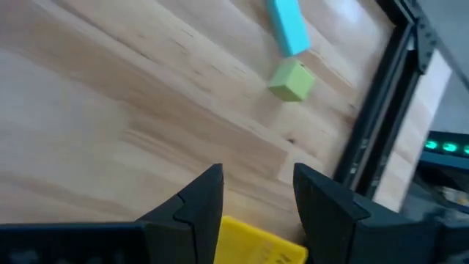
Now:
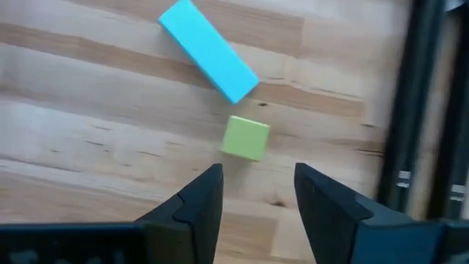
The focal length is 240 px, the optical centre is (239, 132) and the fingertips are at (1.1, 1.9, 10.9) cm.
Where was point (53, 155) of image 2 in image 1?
[137, 38]
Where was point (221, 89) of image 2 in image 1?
[288, 40]
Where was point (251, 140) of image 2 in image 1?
[301, 84]
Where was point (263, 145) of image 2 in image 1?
[306, 90]
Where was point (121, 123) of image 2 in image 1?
[203, 35]
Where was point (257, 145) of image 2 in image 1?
[303, 89]
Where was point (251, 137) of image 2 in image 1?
[302, 82]
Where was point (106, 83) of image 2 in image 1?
out of view
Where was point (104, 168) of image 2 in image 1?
[177, 68]
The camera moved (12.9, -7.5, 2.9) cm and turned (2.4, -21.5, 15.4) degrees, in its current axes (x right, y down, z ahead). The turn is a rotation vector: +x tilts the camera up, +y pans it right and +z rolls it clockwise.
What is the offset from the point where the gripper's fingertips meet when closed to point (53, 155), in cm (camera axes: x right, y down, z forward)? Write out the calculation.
Match in image 1: (137, 38)
Lens distortion: small
With the camera's turn undone = (137, 38) rotated by (-2.4, 21.5, -15.4) degrees = (215, 73)
Parallax in x = 215 - 53 = 162 px
Pixels from centre = 215 - 239 = -24 px
Depth = (focal length × move right - pixels from centre × move ahead) / parallax = (240 × 12.9 - (-24) × 2.9) / 162 = (3096 - (-69.6)) / 162 = 3165.6 / 162 = 19.5 cm
Right of the camera ≈ -15.4 cm
Down from the camera ≈ 1.8 cm
Offset = (right, down, depth) - fingertips = (-15.4, 1.8, 19.5) - (1.1, 1.9, 10.9) = (-16.5, -0.1, 8.6) cm
Between the fingers? no
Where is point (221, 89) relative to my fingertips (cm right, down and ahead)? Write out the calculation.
Match in image 1: (288, 40)
Lens distortion: small
With the camera's turn undone = (288, 40) rotated by (-2.4, 21.5, -15.4) degrees = (361, 15)
Parallax in x = 361 - 221 = 140 px
Pixels from centre = 361 - 239 = 122 px
Depth = (focal length × move right - pixels from centre × move ahead) / parallax = (240 × 12.9 - 122 × 2.9) / 140 = (3096 - 353.8) / 140 = 2742.2 / 140 = 19.6 cm
Right of the camera = (x - centre x) × depth / focal length = (221 - 239) × 19.6 / 240 = -1.5 cm
Down from the camera = (y - centre y) × depth / focal length = (89 - 132) × 19.6 / 240 = -3.5 cm
Offset = (right, down, depth) - fingertips = (-1.5, -3.5, 19.6) - (1.1, 1.9, 10.9) = (-2.6, -5.4, 8.7) cm
Between the fingers? no
